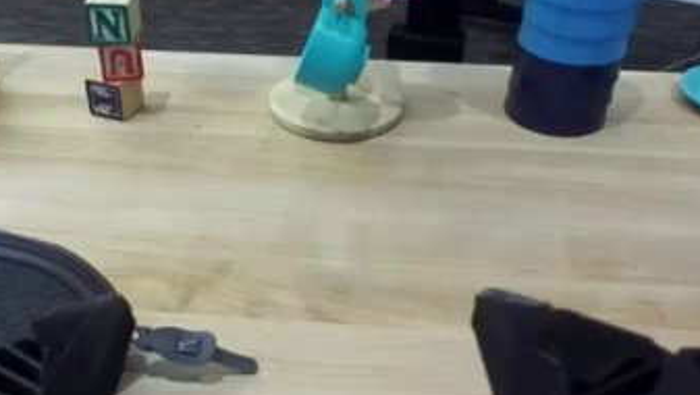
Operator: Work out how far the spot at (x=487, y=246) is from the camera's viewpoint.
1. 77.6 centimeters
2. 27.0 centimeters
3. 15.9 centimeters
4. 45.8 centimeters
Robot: 4
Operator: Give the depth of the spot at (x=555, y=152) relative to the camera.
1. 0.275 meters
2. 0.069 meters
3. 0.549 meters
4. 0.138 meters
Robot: 3
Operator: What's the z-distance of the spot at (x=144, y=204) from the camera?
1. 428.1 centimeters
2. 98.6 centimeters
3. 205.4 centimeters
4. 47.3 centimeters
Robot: 4
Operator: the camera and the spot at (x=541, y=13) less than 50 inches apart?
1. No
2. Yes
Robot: 2
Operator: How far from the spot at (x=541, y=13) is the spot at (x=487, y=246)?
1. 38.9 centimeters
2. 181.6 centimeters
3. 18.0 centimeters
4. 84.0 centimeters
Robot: 3
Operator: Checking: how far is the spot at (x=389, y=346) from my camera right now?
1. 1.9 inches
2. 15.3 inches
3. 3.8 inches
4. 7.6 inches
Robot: 2
